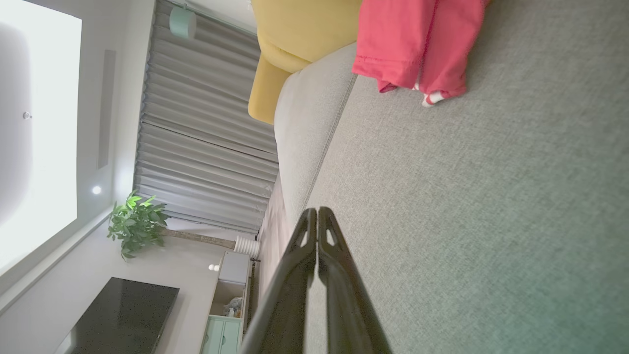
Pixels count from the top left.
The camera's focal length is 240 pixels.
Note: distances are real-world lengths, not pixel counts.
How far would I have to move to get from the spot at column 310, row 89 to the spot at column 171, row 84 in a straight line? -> 10.8 ft
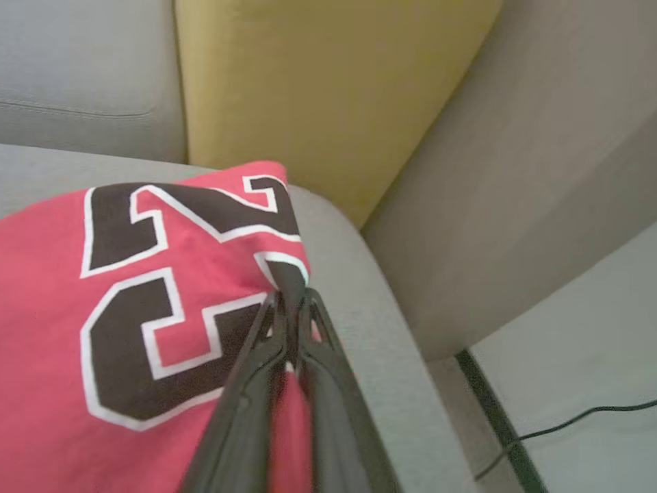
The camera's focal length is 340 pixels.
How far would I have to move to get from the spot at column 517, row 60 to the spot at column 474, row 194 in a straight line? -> 0.5 ft
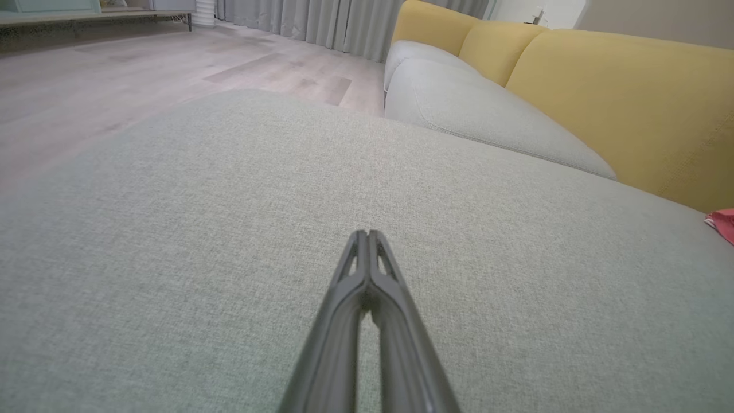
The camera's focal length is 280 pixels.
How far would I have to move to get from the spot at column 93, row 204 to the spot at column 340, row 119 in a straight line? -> 0.9 ft
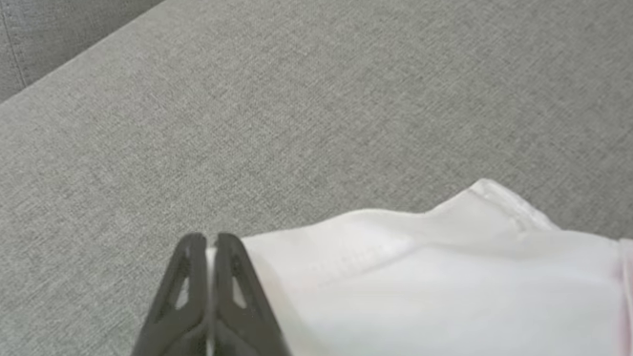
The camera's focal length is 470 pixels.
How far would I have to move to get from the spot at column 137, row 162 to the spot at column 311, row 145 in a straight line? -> 0.2 ft
